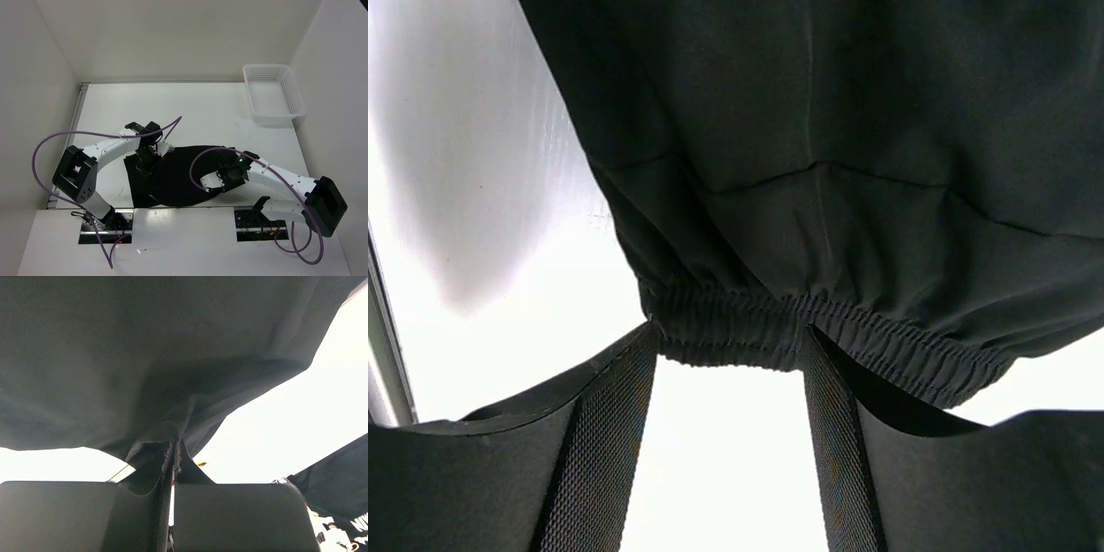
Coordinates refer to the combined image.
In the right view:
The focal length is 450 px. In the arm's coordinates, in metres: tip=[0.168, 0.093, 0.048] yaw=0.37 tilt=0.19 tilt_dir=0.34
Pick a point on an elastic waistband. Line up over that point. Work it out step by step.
Elastic waistband: at (748, 328)
Where the gripper would land: (721, 294)
Error right in the picture ≈ 0.008 m
Error up in the picture ≈ -0.014 m
Picture right, in the arm's axes = (cos(yaw), sin(yaw)) = (cos(0.37), sin(0.37)) = (0.932, 0.362)
Picture up, in the arm's axes = (-sin(yaw), cos(yaw)) = (-0.362, 0.932)
Move = error right × picture right + error up × picture up = 0.008 × (0.932, 0.362) + (-0.014) × (-0.362, 0.932) = (0.013, -0.010) m
Target = tip + move = (0.168, 0.093) + (0.013, -0.010) = (0.181, 0.083) m
Length of the move = √(0.013² + (-0.010)²) = 0.016 m
Already lined up (within 0.02 m)? 0.016 < 0.02, so yes
